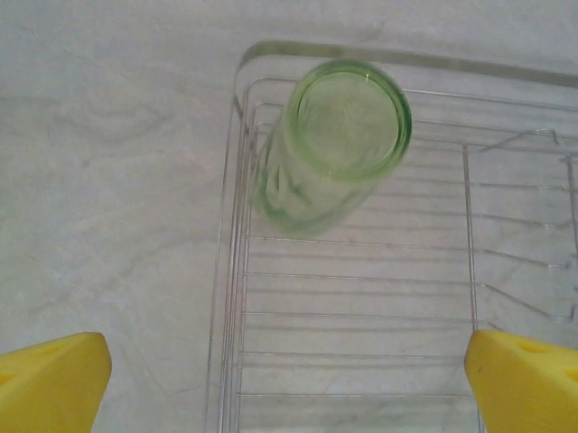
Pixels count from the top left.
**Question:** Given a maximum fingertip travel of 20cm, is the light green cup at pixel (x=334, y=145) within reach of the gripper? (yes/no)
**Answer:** Yes

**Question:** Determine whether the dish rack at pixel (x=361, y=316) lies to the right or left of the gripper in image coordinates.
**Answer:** Right

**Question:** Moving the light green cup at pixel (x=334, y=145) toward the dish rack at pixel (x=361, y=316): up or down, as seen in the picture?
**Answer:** Down

